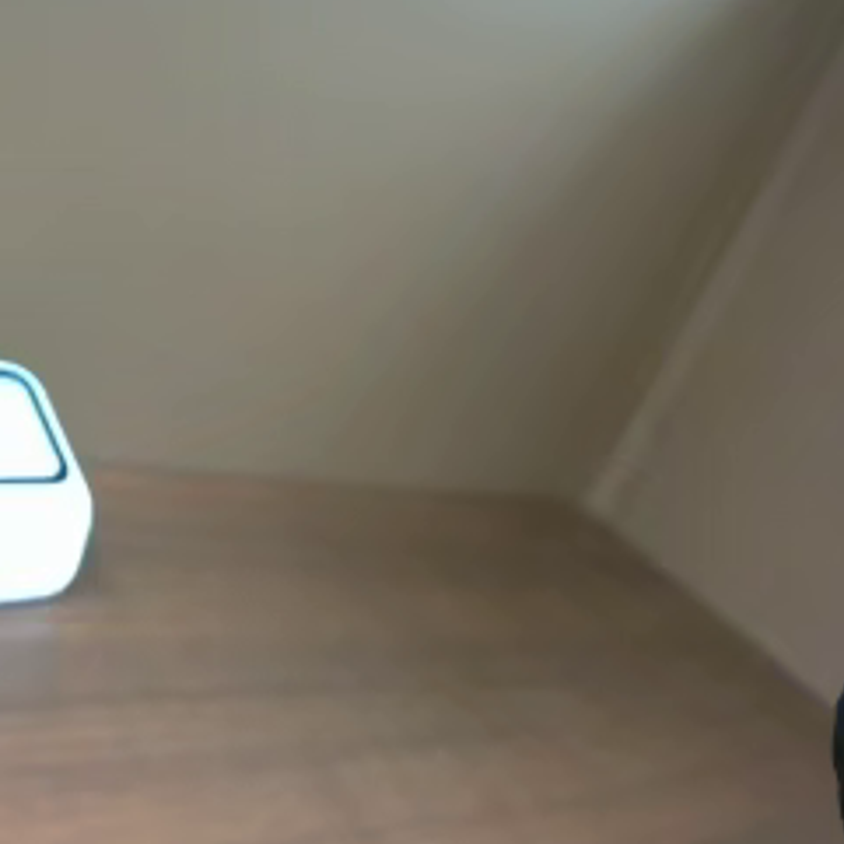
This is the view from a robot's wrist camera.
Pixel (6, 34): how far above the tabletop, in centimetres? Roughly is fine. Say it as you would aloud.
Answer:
twenty-seven centimetres
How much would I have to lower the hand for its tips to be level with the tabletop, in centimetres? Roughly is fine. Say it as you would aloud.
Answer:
thirty-two centimetres
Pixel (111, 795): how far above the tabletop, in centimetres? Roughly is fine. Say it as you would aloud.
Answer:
zero centimetres
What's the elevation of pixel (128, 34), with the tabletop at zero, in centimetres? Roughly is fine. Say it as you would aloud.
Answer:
twenty-nine centimetres
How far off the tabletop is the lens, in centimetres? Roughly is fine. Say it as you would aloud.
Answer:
thirty-seven centimetres
